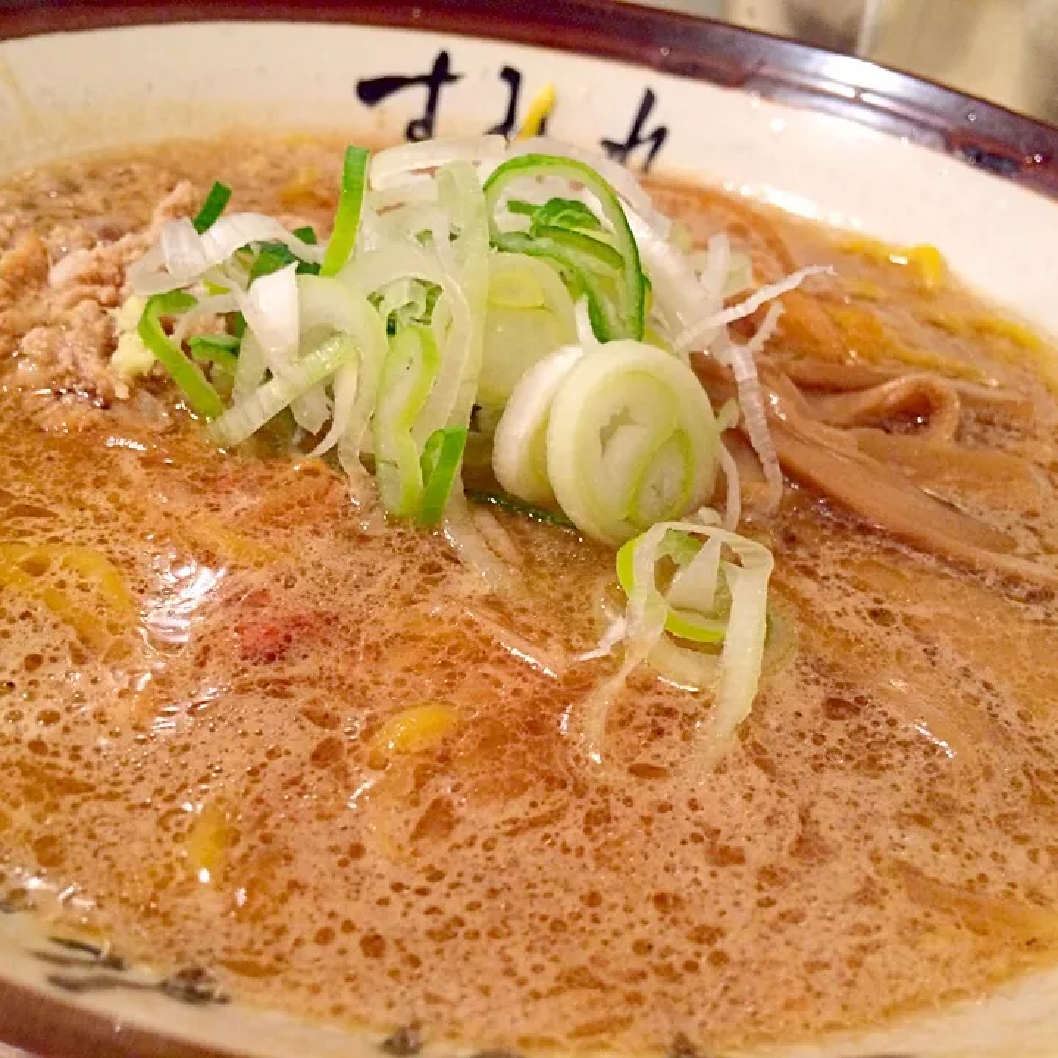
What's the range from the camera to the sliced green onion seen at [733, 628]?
It's about 18.3 centimetres away.
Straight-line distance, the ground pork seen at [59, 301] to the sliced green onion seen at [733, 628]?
I'd say 10.0 centimetres.
